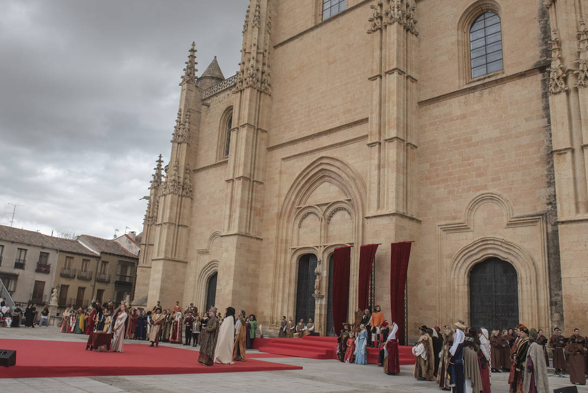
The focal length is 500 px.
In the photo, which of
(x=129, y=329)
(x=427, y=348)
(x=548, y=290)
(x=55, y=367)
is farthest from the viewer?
(x=129, y=329)

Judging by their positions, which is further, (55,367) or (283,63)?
(283,63)

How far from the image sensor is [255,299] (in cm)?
2047

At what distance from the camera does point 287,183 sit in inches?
822

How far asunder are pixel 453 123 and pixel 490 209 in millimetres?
3207

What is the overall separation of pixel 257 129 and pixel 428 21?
824cm

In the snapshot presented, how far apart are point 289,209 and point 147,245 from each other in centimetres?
1352

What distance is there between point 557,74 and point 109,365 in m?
12.9

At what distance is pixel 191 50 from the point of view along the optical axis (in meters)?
27.6

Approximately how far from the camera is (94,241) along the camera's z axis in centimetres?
4328

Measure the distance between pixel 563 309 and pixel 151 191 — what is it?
84.0ft

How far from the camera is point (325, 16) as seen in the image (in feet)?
72.9

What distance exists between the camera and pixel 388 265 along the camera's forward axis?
50.2 ft

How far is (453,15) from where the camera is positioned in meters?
17.3

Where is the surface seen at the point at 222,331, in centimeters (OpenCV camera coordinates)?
(-162, 308, 1138)

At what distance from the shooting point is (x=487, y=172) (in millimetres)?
15174

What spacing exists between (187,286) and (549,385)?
60.1 feet

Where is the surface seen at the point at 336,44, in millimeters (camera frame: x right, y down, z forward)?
(1752, -6276, 20614)

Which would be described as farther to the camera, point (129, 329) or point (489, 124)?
point (129, 329)

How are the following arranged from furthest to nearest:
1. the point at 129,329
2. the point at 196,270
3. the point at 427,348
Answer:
the point at 196,270, the point at 129,329, the point at 427,348

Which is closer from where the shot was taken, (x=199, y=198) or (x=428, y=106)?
(x=428, y=106)

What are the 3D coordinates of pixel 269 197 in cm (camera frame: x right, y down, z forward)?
(-104, 3, 2140)

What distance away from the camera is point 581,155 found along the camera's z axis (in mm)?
12728
